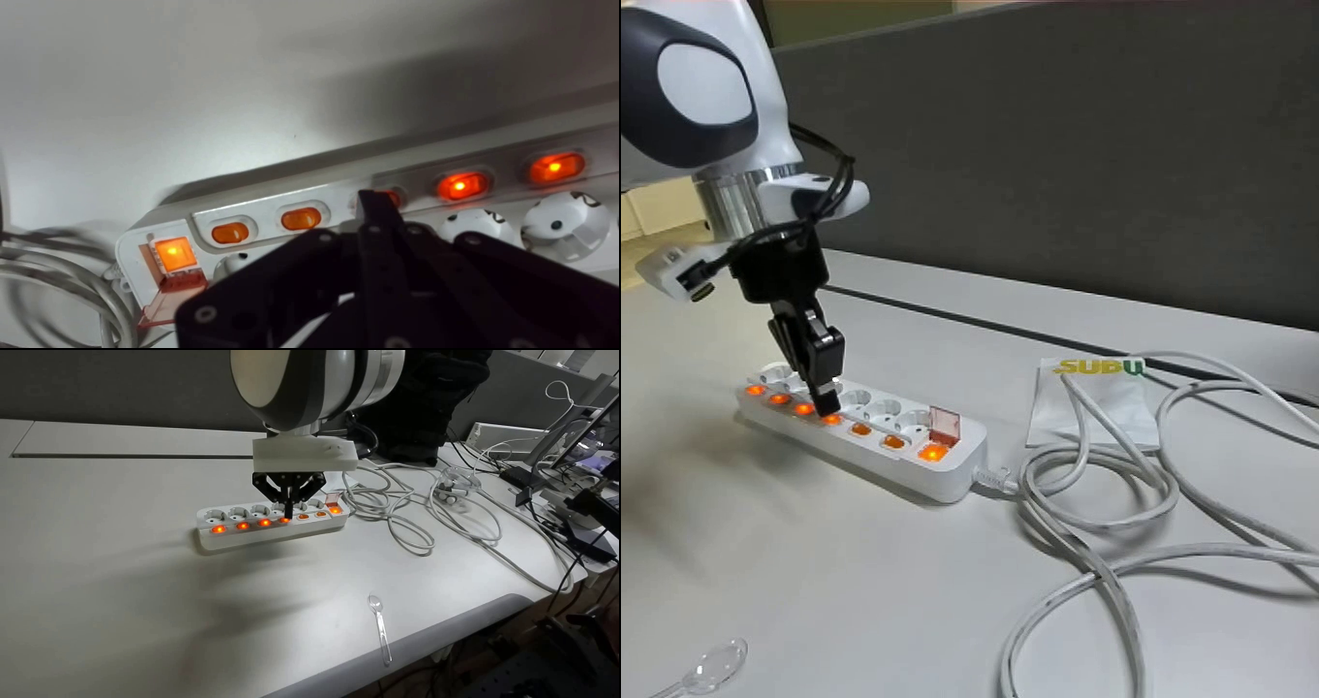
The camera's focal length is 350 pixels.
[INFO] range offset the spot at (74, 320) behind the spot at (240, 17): 9.5 cm
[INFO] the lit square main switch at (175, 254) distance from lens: 20.8 cm
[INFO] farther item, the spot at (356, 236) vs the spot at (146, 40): The spot at (146, 40)
